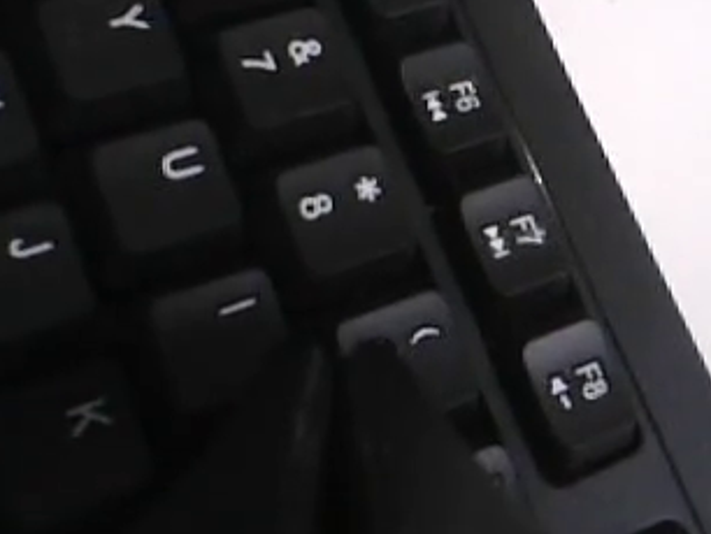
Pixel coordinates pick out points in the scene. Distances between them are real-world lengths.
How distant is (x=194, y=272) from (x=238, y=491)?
48 mm

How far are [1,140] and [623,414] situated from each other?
79mm

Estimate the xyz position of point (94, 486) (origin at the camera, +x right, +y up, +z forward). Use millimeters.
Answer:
(-27, -23, 121)

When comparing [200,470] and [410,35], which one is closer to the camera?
[200,470]

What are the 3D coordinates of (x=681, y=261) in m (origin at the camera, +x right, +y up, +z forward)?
(0.049, 0.001, 0.176)

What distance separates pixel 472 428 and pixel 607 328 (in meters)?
0.022

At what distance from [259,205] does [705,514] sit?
0.212 feet

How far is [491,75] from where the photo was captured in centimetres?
14.7

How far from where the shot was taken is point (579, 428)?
0.136 m

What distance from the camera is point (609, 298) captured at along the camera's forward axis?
0.145 meters

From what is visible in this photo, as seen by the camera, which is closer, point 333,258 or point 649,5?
point 333,258

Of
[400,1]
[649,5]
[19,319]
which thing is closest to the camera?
[19,319]

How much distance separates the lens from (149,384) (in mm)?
126

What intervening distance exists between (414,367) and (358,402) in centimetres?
3.2

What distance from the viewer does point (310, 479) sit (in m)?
0.090

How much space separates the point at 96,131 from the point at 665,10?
10.2 centimetres

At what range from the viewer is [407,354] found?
0.437 ft

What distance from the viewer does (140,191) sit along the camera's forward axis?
5.07 inches

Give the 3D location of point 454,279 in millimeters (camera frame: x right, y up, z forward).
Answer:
(12, -1, 139)

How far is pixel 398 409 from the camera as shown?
10.0 cm

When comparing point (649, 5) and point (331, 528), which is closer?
point (331, 528)

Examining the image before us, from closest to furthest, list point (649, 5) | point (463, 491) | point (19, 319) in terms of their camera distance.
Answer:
point (463, 491)
point (19, 319)
point (649, 5)

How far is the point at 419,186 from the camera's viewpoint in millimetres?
141
